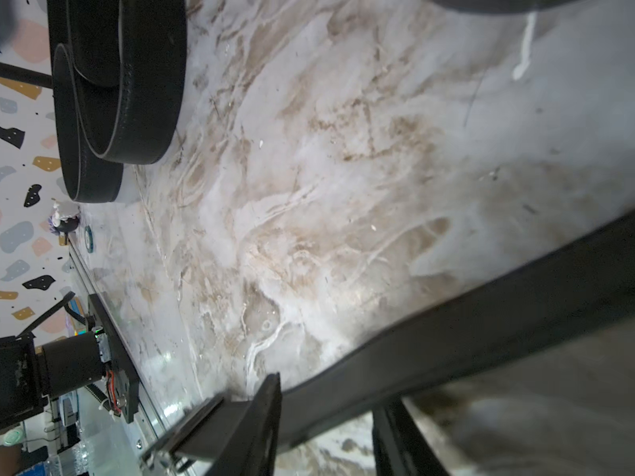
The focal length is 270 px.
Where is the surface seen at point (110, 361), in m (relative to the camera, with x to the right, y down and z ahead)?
(-0.273, 0.153, 0.363)

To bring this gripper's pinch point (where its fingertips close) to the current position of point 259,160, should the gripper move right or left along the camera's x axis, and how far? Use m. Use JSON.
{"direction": "left", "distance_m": 0.034}

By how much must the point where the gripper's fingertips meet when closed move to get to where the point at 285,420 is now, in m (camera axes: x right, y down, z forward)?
(-0.019, 0.028, 0.029)

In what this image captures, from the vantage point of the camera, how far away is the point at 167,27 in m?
0.171

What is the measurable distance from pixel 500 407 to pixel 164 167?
25.3 centimetres

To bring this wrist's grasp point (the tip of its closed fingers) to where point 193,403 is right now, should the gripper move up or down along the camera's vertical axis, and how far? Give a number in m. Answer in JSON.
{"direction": "down", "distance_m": 0.079}

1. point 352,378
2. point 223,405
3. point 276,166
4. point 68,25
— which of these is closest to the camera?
point 352,378

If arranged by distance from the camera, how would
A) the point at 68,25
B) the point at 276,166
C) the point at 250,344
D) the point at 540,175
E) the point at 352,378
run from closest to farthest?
the point at 540,175 → the point at 352,378 → the point at 276,166 → the point at 250,344 → the point at 68,25

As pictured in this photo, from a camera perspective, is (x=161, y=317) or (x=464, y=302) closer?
(x=464, y=302)

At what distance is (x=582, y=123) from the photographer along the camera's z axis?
2.44 inches

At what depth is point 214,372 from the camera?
19.7cm

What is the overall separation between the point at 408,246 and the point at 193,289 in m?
0.175

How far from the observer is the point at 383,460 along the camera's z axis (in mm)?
80

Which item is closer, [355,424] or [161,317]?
[355,424]

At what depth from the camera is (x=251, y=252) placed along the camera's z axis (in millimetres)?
155

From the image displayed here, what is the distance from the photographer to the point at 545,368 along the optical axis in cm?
7.1

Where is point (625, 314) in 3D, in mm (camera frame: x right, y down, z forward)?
(71, 16, 59)

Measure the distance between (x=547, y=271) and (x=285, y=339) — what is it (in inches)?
4.50

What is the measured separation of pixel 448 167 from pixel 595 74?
36mm

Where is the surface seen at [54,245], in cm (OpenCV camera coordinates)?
(-52.3, 1.4, 54.8)

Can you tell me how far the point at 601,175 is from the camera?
6.1 cm

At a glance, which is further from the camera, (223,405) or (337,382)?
(223,405)

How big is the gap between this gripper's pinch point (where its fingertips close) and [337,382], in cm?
1.6

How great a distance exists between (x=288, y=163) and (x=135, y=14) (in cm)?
13.0

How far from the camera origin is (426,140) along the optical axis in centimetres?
8.6

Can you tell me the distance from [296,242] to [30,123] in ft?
2.070

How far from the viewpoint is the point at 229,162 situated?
0.163 m
